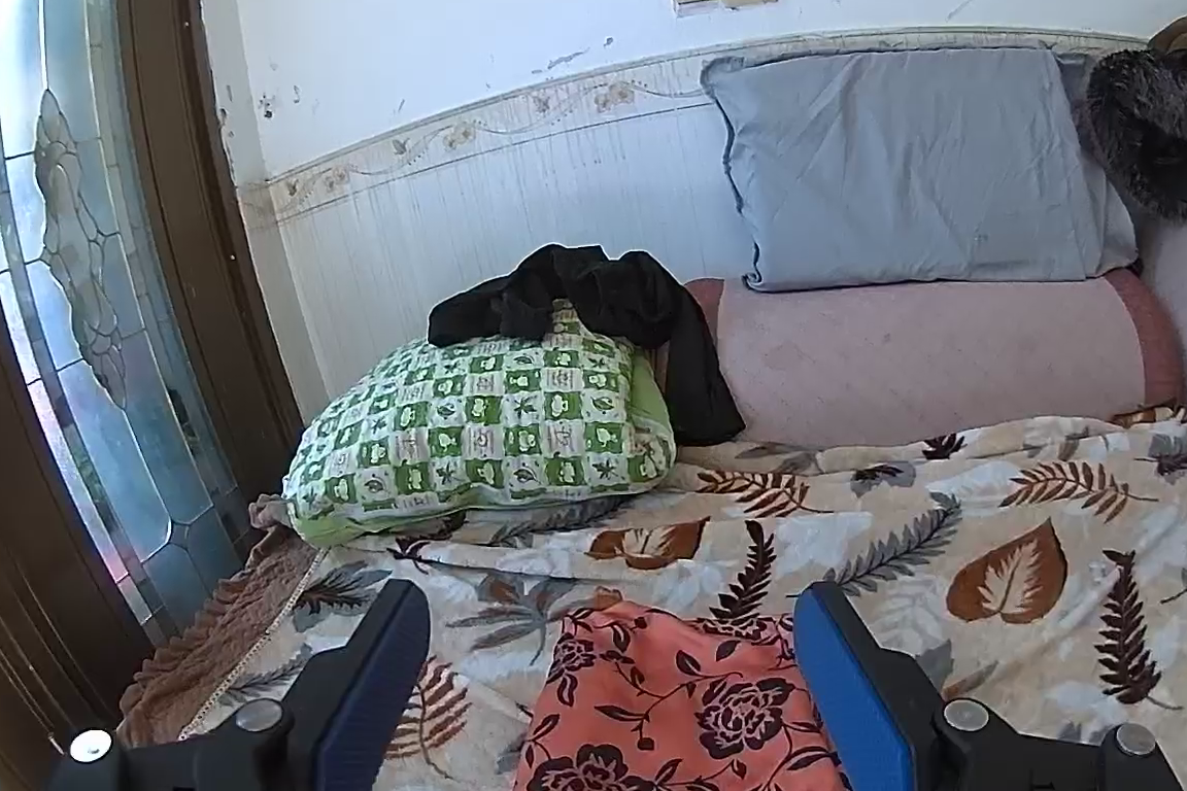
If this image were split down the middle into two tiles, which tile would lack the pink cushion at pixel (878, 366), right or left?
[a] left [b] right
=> a
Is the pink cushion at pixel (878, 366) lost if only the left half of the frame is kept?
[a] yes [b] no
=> a
